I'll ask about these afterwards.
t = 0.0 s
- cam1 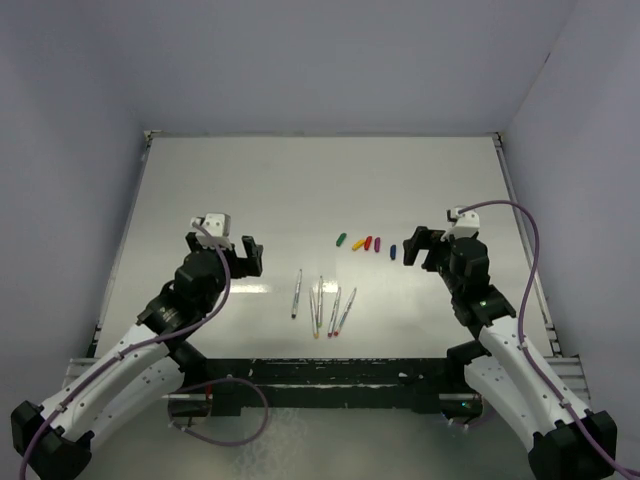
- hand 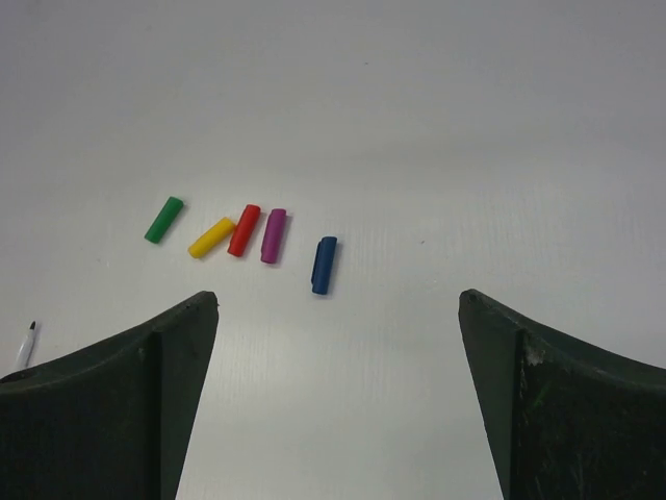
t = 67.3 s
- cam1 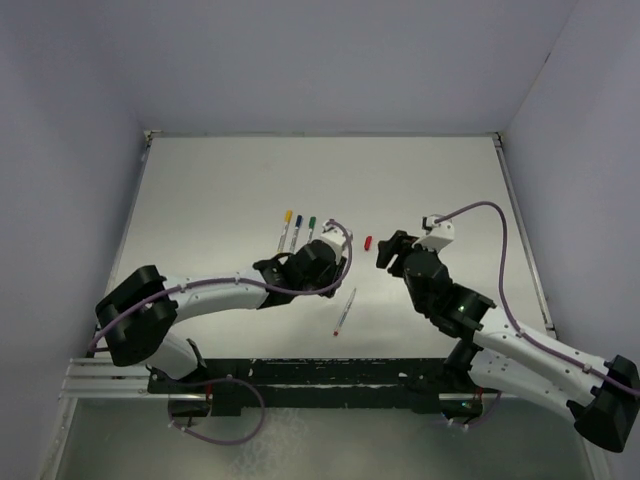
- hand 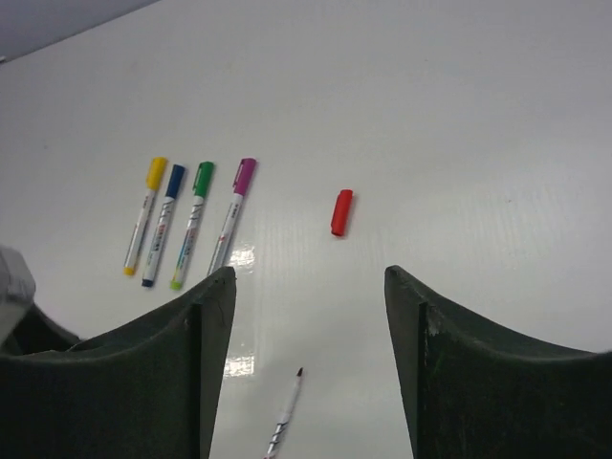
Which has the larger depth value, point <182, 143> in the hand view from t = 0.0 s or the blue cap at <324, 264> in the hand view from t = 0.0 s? point <182, 143> in the hand view from t = 0.0 s
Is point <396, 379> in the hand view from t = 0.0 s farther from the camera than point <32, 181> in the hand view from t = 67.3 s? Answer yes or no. No.
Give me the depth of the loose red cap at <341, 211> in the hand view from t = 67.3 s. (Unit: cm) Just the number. 33.3
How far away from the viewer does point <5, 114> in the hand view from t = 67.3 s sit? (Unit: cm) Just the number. 61.6
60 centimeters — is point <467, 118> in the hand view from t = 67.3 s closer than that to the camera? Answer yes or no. Yes.
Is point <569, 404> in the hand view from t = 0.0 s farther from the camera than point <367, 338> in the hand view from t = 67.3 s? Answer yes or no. No.
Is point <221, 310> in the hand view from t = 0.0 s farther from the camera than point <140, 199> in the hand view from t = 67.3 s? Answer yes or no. No.
